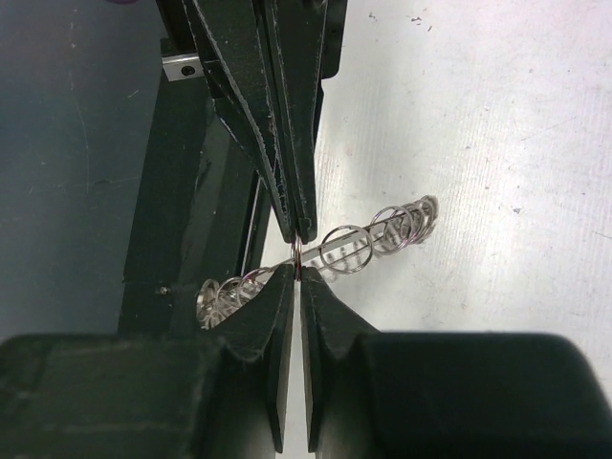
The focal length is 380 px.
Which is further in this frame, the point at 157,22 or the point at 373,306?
the point at 157,22

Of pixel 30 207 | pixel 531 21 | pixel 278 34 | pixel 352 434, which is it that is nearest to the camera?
pixel 352 434

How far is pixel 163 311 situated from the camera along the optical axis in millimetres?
401

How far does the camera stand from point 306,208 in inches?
5.30

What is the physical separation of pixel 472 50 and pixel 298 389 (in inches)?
13.96

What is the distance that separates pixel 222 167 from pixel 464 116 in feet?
0.788

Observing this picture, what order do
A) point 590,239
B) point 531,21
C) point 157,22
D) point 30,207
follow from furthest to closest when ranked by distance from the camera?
point 30,207, point 157,22, point 531,21, point 590,239

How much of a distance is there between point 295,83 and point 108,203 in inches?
14.98

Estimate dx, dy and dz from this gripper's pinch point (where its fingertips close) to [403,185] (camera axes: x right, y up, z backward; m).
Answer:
(0.094, 0.058, -0.198)

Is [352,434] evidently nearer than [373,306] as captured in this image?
Yes

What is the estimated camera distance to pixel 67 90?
456 millimetres

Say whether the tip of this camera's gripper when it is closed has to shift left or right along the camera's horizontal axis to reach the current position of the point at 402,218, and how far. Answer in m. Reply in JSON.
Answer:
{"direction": "right", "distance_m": 0.092}

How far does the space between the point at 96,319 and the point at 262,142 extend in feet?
1.296

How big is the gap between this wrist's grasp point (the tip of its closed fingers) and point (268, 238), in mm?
232

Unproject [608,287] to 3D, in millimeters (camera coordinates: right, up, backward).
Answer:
(246, -48, -301)

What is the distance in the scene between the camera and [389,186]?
0.350 metres

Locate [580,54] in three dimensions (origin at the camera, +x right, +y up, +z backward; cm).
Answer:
(23.5, 14.8, -31.6)

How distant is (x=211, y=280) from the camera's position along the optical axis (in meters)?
0.383

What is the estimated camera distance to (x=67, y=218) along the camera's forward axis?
44.3 cm

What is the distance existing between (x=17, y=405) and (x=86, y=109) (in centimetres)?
50.4

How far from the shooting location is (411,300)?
339 millimetres

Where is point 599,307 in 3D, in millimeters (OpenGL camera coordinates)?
(239, -64, -302)

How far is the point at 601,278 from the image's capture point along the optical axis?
30.2cm

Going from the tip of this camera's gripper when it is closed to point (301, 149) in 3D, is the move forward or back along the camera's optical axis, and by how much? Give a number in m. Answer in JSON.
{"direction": "back", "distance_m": 0.022}

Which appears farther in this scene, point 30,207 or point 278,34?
point 30,207

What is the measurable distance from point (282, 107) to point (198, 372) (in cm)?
10.2

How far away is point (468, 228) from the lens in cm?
33.1
